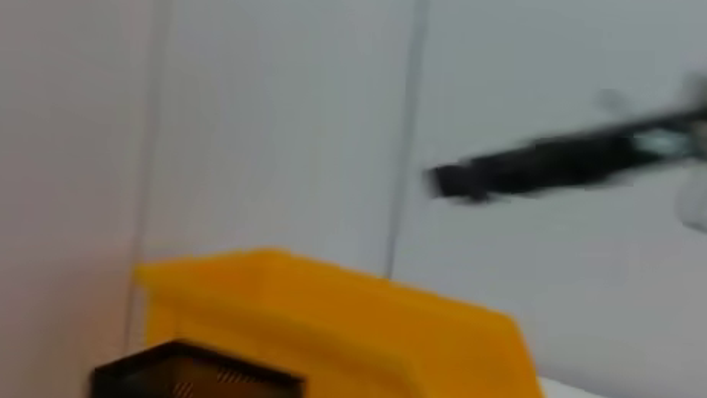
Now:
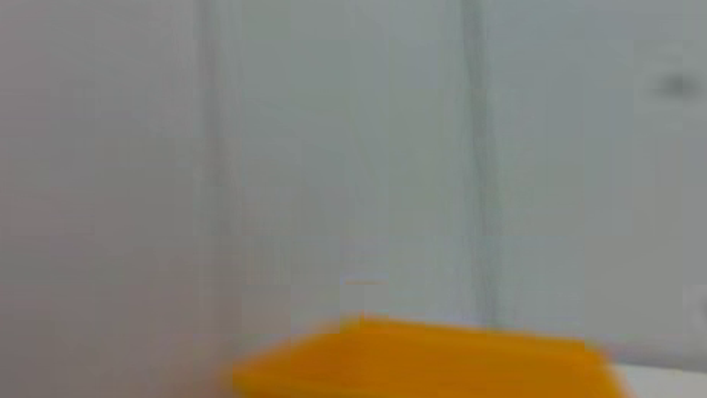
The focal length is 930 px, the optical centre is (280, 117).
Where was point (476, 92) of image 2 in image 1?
[415, 63]
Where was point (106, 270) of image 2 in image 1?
[16, 118]
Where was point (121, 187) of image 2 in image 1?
[53, 35]
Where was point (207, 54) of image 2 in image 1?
out of view
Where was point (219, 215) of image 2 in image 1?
[145, 100]
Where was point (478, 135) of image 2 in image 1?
[406, 106]
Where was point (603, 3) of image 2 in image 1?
[562, 2]
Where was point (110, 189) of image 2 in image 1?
[41, 33]
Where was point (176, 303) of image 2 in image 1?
[80, 178]
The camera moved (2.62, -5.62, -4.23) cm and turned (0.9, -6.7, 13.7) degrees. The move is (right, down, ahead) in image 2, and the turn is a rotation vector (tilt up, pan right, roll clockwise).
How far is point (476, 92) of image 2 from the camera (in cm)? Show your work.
Match in image 1: (415, 63)
Lens distortion: small
With the camera's turn undone = (415, 63) rotated by (-0.9, 6.7, -13.7) degrees = (512, 32)
Disparity in y = 32 - 92 = -60 px
Pixels from centre = 32 - 117 = -85 px
Depth = (focal length * move down - pixels from centre * move ahead) / disparity = (930 * (-5.62) - (-85) * (-4.23)) / (-60) = (-5226.6 - 359.55) / (-60) = -5586.15 / (-60) = 93.1 cm
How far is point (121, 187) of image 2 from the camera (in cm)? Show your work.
Match in image 1: (53, 35)
Lens distortion: small
With the camera's turn undone = (53, 35) rotated by (-0.9, 6.7, -13.7) degrees = (154, 93)
Disparity in y = 93 - 187 = -94 px
Pixels from centre = 93 - 117 = -24 px
Depth = (focal length * move down - pixels from centre * move ahead) / disparity = (930 * (-5.62) - (-24) * (-4.23)) / (-94) = (-5226.6 - 101.52) / (-94) = -5328.12 / (-94) = 56.7 cm
